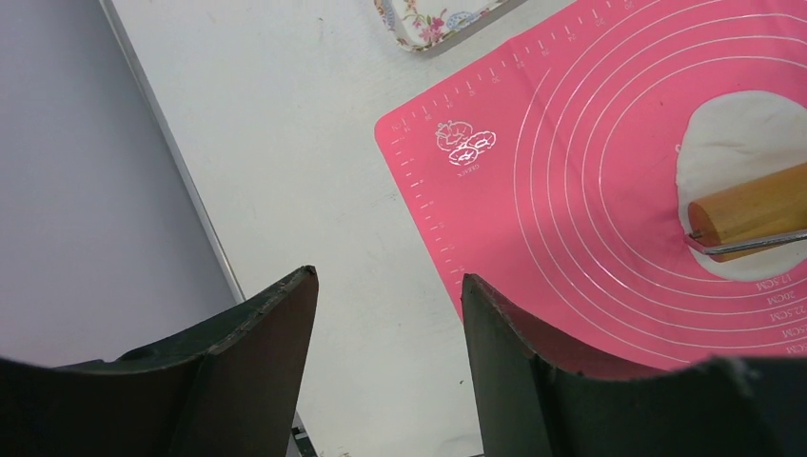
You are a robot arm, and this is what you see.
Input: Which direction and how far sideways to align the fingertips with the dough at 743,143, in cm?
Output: Maybe 22.5 centimeters right.
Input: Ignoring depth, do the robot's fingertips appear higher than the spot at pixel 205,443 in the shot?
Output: Yes.
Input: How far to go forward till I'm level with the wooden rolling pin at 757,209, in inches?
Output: The wooden rolling pin at 757,209 is 3.2 inches ahead.
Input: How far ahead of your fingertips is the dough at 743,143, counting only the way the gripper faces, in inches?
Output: 5.2 inches more.
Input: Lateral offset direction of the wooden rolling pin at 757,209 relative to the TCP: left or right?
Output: The wooden rolling pin at 757,209? right.
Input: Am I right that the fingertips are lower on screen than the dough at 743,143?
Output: Yes.
